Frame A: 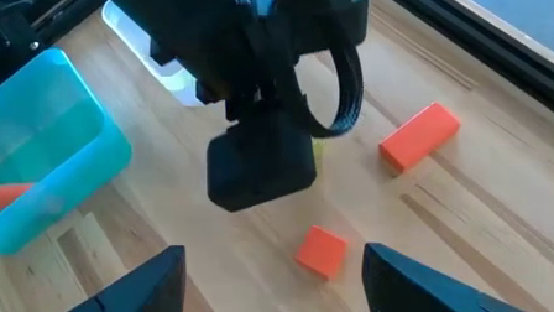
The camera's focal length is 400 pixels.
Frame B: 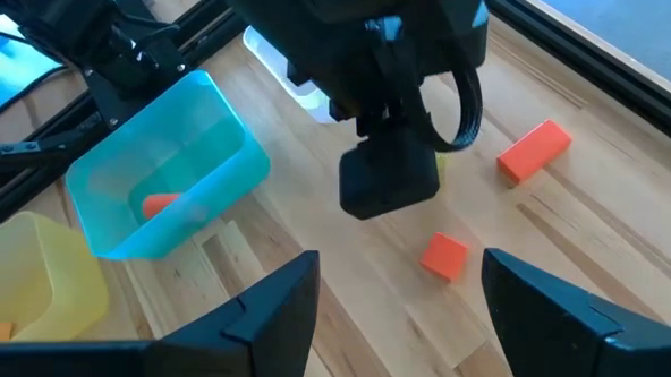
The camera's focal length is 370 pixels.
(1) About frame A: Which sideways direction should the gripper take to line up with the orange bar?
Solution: right
